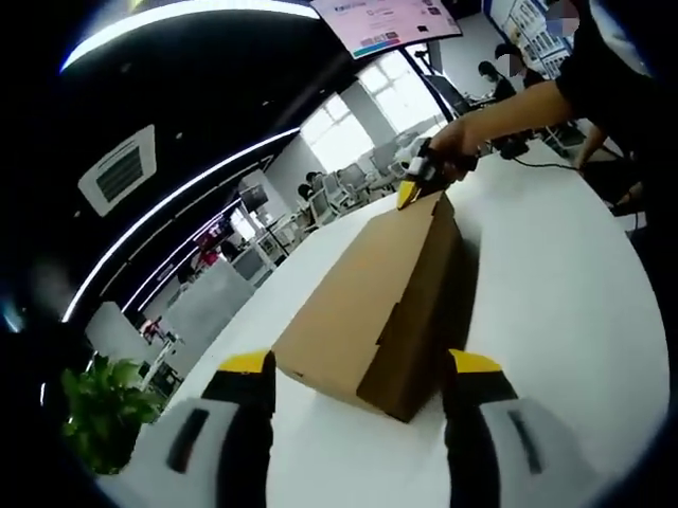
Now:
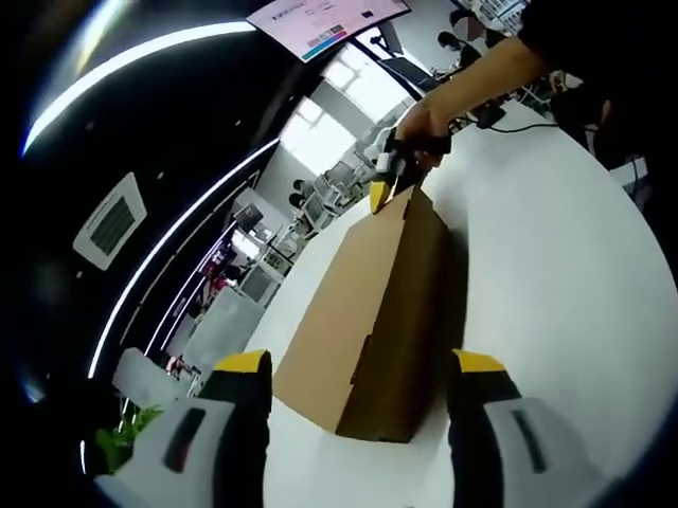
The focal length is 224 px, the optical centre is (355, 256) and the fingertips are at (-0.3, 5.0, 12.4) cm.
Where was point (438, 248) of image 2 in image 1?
[453, 251]
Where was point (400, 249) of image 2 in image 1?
[426, 242]
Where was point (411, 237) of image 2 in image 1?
[435, 235]
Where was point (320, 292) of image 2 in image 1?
[331, 276]
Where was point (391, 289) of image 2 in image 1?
[414, 278]
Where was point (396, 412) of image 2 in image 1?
[404, 392]
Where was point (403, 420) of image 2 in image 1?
[406, 403]
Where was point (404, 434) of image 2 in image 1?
[406, 415]
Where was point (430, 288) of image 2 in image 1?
[443, 284]
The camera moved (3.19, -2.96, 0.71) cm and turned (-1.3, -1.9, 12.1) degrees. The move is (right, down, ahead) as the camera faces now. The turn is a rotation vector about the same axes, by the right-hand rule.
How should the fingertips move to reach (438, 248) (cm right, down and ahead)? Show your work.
Match in image 1: (453, 251)
Lens distortion: small
With the camera's turn undone = (453, 251) rotated by (1.3, 1.9, -12.1) degrees = (458, 224)
Parallax in y = 224 - 248 = -24 px
Pixels from centre = 224 - 256 = -32 px
Depth = (focal length * move down - pixels from centre * move ahead) / parallax = (224 * (-2.96) - (-32) * 0.71) / (-24) = (-663.04 - (-22.72)) / (-24) = -640.32 / (-24) = 26.7 cm
Right of the camera: about 10.4 cm
Down from the camera: about -1.0 cm
Offset = (right, down, depth) - fingertips = (10.4, -1.0, 26.7) - (-0.3, 5.0, 12.4) = (10.7, -6.0, 14.3) cm
Is that point where the fingertips would close? no
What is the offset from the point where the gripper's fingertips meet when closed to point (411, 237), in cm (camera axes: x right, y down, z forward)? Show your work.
Match in image 1: (435, 235)
Lens distortion: too large to triangulate
Estimated depth: about 23.3 cm
Right of the camera: about 6.0 cm
Down from the camera: about -2.0 cm
Offset = (right, down, depth) - fingertips = (6.0, -2.0, 23.3) - (-0.3, 5.0, 12.4) = (6.3, -7.0, 10.9) cm
Is that point where the fingertips would close? no
